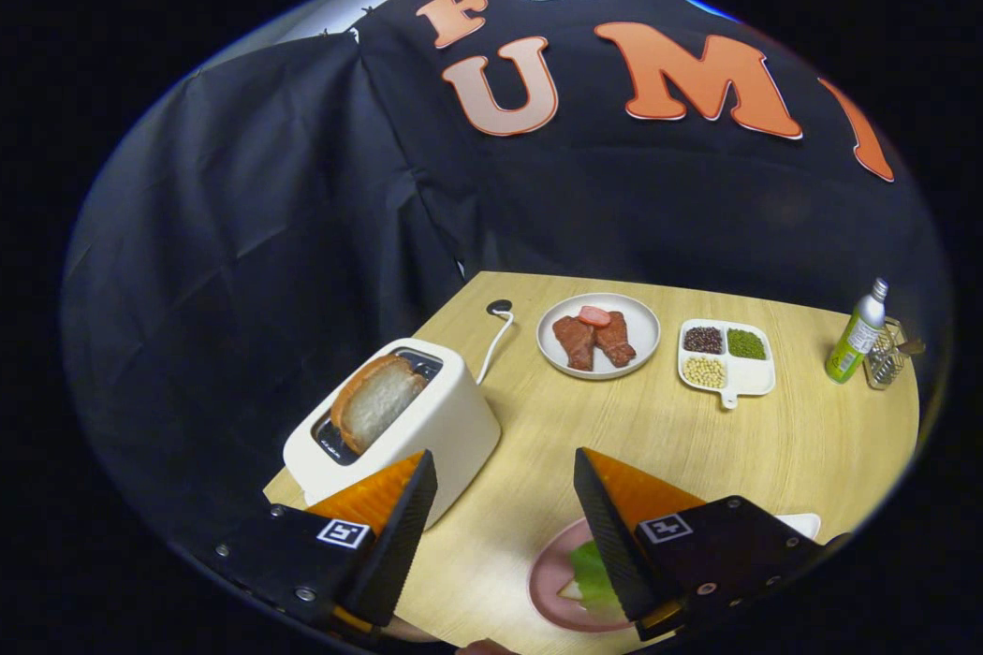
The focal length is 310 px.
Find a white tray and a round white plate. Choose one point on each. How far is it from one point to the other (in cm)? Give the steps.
White tray: at (747, 372), depth: about 34.1 cm
Round white plate: at (643, 330), depth: about 48.5 cm
Gap across the image: about 13.7 cm
Depth gap = 48.5 - 34.1 = 14.4 cm
Straight-line distance = sqrt(gap across the image^2 + depth gap^2) = sqrt(13.7^2 + 14.4^2) = 19.9 cm
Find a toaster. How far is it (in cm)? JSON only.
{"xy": [447, 424], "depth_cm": 27.2}
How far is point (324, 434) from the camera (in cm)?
24.0
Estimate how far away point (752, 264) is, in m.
0.498
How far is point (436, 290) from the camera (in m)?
1.094
